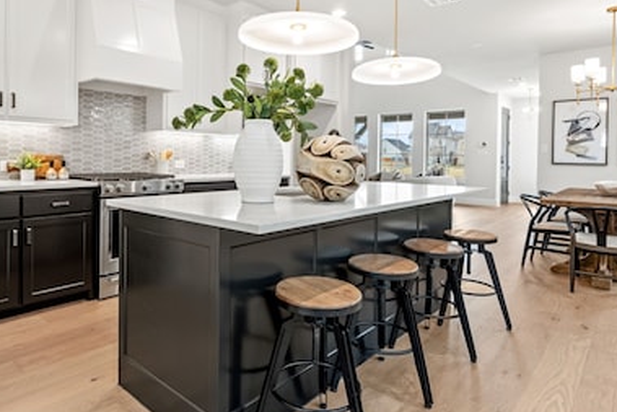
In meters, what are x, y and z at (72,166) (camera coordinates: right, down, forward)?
(-2.08, -0.35, 3.63)

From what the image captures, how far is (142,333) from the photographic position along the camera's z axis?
6.55 feet

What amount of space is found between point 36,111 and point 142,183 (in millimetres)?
959

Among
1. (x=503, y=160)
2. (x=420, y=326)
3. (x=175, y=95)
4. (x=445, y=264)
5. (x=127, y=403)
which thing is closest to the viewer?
(x=127, y=403)

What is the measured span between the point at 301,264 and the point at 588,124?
6.09 meters

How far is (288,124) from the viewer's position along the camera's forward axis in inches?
87.7

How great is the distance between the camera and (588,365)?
2708 millimetres

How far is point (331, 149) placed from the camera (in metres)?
2.14

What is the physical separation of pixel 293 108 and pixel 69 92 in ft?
7.33

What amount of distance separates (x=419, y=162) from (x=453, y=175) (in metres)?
0.86

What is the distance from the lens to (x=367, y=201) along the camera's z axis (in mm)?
2314

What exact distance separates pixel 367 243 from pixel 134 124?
275cm

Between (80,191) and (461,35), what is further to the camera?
(461,35)

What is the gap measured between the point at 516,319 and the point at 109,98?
12.3ft

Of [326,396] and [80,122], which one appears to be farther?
[80,122]

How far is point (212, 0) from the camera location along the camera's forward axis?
4284 millimetres

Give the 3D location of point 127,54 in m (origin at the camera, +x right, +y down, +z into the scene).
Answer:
(-1.51, -1.26, 3.39)

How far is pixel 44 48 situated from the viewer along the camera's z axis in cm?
305

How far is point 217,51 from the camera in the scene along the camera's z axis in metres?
4.50

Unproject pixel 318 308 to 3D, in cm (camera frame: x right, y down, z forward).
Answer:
(2, 34, 158)

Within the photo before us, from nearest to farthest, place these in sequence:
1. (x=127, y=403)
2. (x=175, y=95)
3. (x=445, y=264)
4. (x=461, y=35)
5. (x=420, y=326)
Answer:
(x=127, y=403), (x=445, y=264), (x=420, y=326), (x=175, y=95), (x=461, y=35)

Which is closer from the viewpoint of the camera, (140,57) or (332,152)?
(332,152)

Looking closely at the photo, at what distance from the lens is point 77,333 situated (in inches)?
107
